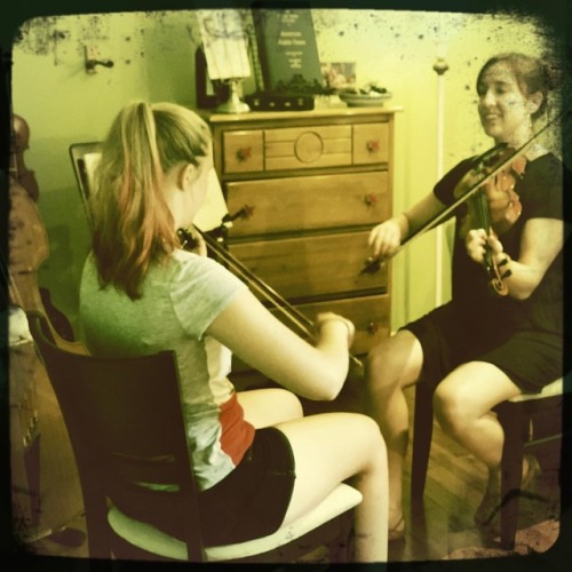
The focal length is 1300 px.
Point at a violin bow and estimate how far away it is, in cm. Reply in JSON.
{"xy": [470, 192], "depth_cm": 323.3}
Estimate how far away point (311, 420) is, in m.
3.164
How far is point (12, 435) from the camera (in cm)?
333.1
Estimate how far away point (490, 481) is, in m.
3.313
